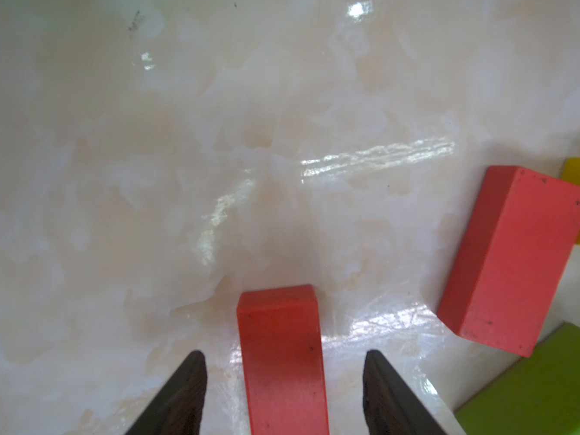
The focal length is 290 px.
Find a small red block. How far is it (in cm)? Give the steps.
Position in the image: (282, 372)
Edge pixels: (244, 380), (324, 371)
Span in the image = √((324 - 244)² + (380 - 371)²) = 81 px
True span ≈ 2.9 cm
Depth = focal length · true span / span in the image = 290 · 2.9 / 81 = 10.4 cm
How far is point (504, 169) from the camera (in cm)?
10.5
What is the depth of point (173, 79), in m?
0.11
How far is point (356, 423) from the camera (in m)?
0.13
